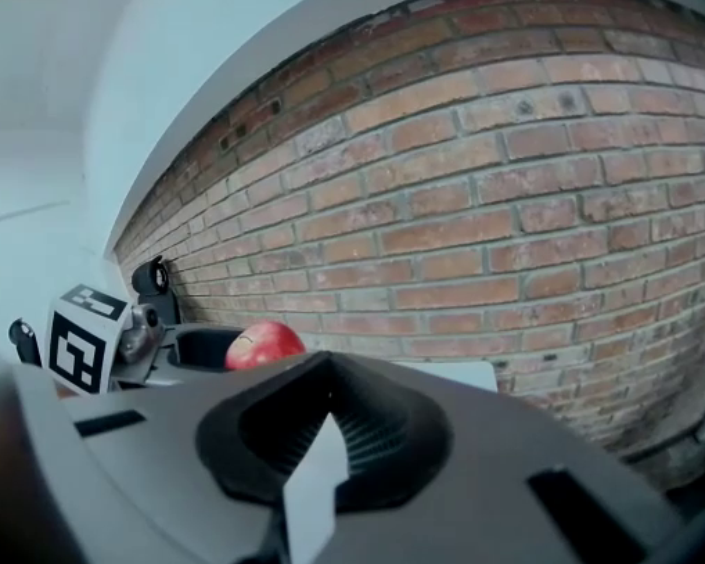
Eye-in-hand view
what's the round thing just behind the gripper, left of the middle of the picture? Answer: a red apple
closer to camera: the surface at [524, 173] or the apple at [263, 345]? Answer: the apple at [263, 345]
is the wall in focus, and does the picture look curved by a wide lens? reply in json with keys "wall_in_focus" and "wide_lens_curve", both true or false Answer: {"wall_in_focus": true, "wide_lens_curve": true}
From the camera, how far is the surface at [450, 186] (centimetres)? Answer: 29.9 cm
Which one is deeper in the image, the surface at [500, 112] or the surface at [384, 298]? Answer: the surface at [384, 298]
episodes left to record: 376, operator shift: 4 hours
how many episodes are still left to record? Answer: there are 376 episodes left to record.
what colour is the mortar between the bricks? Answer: the mortar is a pale grey.
